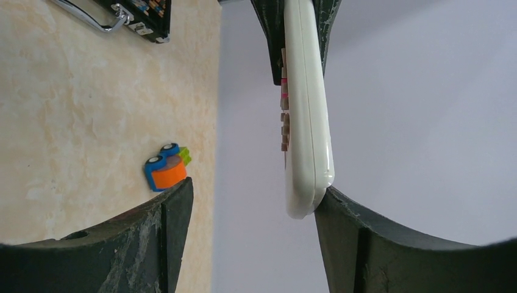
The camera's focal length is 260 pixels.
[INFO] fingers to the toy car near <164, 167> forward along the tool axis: 18.1 cm
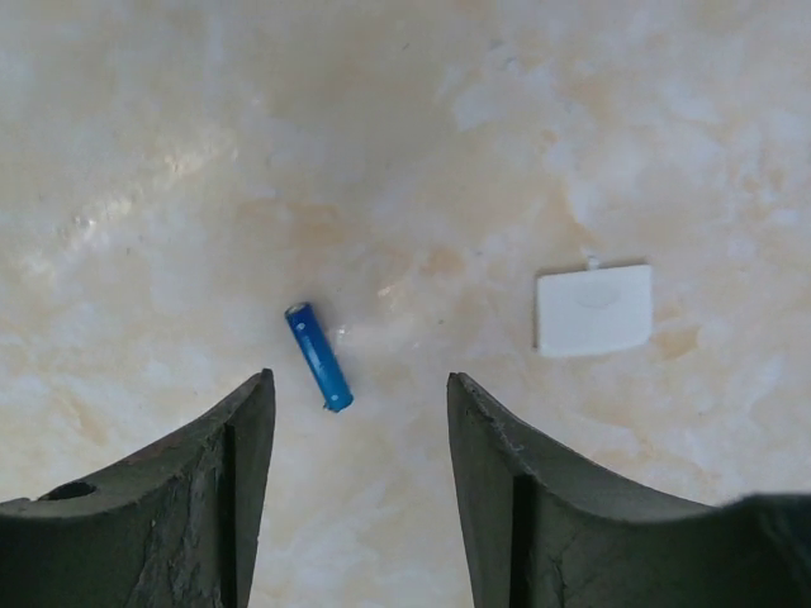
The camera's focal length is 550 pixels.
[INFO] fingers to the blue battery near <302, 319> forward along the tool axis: 4.5 cm
